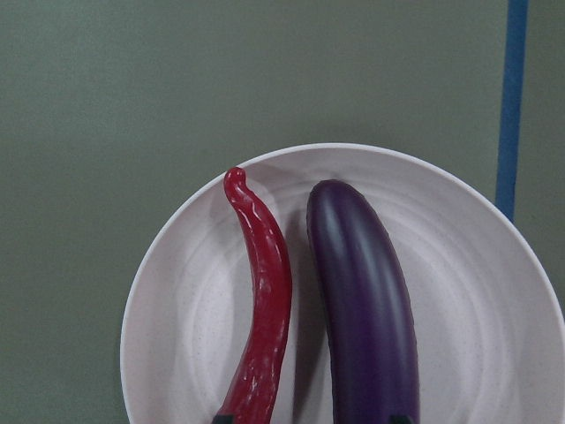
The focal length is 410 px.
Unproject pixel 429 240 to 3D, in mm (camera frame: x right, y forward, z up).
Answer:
(78, 218, -14)

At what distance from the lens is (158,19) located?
0.815ft

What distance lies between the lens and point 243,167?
0.685 ft

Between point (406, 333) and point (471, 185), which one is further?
point (471, 185)

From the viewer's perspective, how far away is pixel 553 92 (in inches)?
8.65

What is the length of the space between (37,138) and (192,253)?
127 mm

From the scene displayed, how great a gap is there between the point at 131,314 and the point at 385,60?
0.195 metres

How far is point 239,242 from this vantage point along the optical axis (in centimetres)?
23.0

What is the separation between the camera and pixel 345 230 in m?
0.188

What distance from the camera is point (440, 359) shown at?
216mm

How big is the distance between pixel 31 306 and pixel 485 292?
0.264 m

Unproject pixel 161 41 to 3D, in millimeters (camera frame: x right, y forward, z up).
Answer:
(-73, 247, 104)

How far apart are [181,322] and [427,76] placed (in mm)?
193

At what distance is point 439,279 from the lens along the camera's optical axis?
0.218 metres

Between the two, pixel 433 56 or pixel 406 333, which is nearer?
pixel 406 333

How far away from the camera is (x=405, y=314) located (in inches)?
7.23

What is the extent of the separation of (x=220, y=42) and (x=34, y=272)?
0.181 meters

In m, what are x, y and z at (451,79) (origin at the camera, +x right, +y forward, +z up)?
(0.093, 0.226, 0.074)

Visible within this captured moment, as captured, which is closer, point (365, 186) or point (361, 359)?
point (361, 359)

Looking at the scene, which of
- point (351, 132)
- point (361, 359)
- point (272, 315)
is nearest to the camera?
point (361, 359)

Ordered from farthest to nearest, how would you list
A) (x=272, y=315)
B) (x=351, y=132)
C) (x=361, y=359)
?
(x=351, y=132)
(x=272, y=315)
(x=361, y=359)

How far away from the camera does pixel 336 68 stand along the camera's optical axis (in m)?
0.234

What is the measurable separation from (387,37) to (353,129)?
0.180 feet
